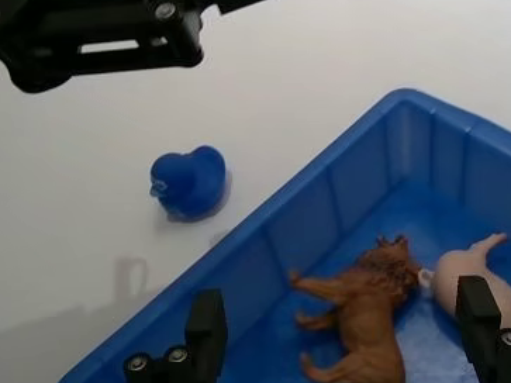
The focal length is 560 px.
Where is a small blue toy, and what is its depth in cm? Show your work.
Location: (189, 182)
Edge pixels: (151, 194), (226, 177)
Size in pixels = sqrt((226 - 151)^2 + (194 - 177)^2) = 77 px
Real size: about 4.8 cm
Distance from the camera = focal length * real size / size in pixels = 560 * 4.8 / 77 = 34.9 cm
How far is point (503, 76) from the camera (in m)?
0.417
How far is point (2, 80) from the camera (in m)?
0.498
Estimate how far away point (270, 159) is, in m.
0.402
